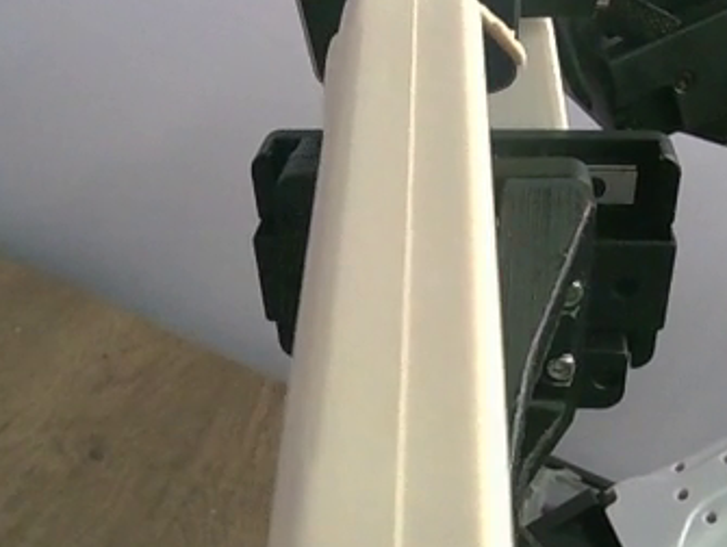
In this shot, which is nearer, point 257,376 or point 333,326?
point 333,326

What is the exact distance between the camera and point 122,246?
0.729 meters

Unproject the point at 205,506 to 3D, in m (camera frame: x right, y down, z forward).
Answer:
(-0.099, 0.146, 0.538)

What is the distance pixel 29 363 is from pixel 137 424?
0.085 metres

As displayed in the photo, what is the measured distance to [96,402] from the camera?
58.2cm

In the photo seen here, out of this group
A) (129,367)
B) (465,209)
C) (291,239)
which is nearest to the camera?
(465,209)

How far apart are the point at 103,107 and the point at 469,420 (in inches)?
26.20

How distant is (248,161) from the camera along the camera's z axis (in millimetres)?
692

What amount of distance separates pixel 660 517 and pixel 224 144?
445mm

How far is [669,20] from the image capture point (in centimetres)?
24.5

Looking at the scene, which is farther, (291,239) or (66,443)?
(66,443)

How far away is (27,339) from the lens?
609 millimetres

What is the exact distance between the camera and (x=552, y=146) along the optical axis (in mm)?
200

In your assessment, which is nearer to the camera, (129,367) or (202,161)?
(129,367)

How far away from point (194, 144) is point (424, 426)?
641 millimetres

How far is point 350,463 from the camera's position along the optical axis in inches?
2.98

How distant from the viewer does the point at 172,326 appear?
0.750 metres

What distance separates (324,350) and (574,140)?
0.133 metres

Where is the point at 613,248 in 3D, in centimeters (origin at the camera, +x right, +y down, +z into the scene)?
(6.3, -0.6, 21.2)

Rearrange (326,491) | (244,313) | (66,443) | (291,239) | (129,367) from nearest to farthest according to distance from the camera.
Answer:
1. (326,491)
2. (291,239)
3. (66,443)
4. (129,367)
5. (244,313)

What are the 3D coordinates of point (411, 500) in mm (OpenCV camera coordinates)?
(4, 20, 73)

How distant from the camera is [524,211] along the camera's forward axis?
174 mm

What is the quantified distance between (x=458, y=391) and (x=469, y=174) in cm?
3.0
